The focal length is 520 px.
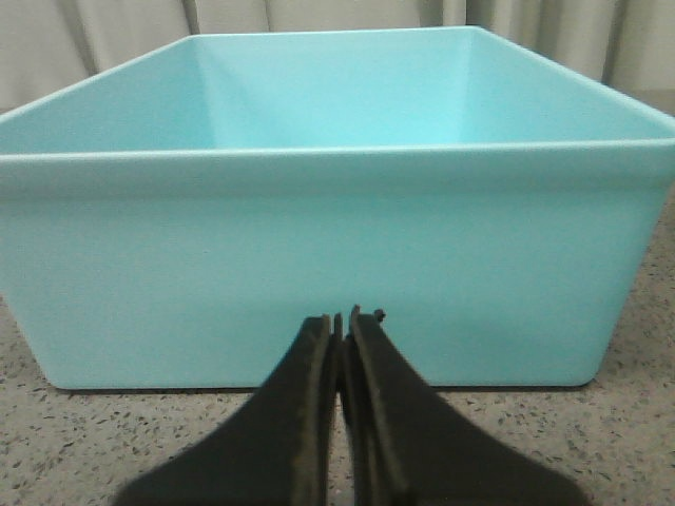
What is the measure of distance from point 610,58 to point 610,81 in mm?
30

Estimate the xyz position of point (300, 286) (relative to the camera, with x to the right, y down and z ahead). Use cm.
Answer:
(-1.3, 2.0, 17.9)

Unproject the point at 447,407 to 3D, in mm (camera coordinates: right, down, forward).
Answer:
(17, 27, 79)

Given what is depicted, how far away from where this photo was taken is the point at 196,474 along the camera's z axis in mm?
60

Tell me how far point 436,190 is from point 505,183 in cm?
2.1

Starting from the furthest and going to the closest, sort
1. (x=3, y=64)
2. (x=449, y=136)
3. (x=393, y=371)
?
(x=3, y=64)
(x=449, y=136)
(x=393, y=371)

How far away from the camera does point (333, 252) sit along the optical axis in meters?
0.171

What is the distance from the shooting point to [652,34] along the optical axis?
63.8 centimetres

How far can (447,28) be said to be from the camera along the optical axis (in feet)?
1.387

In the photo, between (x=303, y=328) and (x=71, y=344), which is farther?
(x=71, y=344)

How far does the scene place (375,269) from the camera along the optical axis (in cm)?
17.5

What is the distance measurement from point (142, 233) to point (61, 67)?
58.9 cm

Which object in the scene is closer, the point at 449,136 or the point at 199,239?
the point at 199,239

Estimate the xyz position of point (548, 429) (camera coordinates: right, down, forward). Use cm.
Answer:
(7.5, 7.1, 18.6)

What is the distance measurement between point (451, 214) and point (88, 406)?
0.517ft

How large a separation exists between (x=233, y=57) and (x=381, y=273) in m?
0.321

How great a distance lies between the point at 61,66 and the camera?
645mm

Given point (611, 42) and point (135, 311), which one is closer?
point (135, 311)

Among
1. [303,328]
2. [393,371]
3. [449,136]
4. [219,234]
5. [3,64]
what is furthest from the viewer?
[3,64]

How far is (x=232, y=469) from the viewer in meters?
0.061

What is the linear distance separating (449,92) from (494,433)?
0.323 m

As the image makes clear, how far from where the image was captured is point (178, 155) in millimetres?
154

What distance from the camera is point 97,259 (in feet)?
0.570
